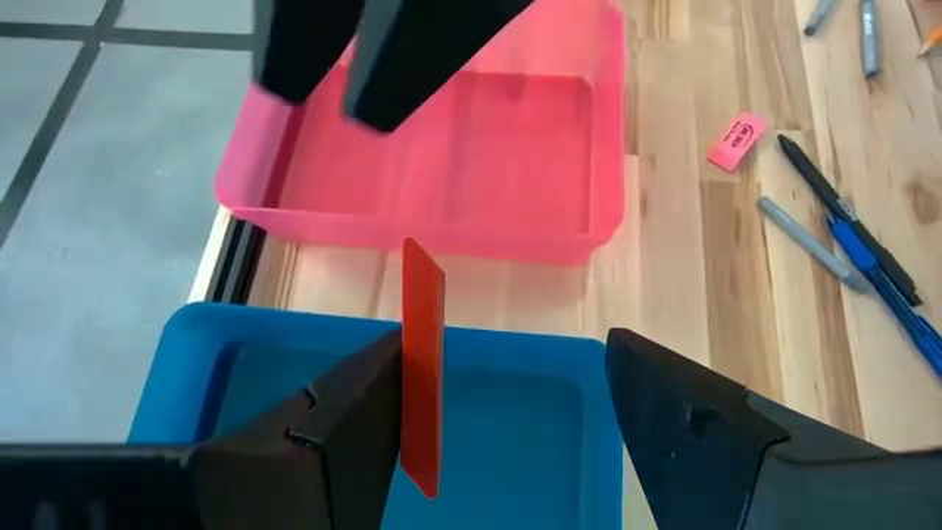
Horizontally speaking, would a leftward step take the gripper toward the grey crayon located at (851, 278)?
no
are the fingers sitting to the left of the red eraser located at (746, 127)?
yes
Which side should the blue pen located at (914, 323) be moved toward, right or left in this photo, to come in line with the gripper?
left
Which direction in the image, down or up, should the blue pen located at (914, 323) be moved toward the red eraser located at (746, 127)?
up
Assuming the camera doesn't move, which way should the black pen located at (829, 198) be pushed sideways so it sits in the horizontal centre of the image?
left
